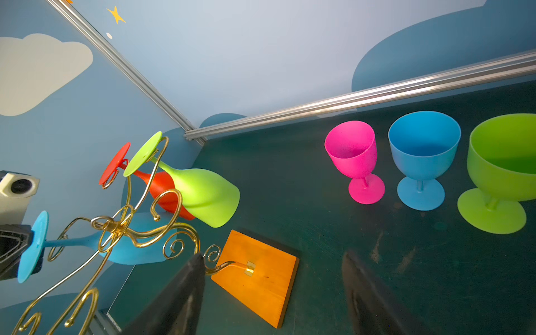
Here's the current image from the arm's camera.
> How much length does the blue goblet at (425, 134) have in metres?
0.181
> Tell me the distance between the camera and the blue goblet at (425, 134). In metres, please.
0.310
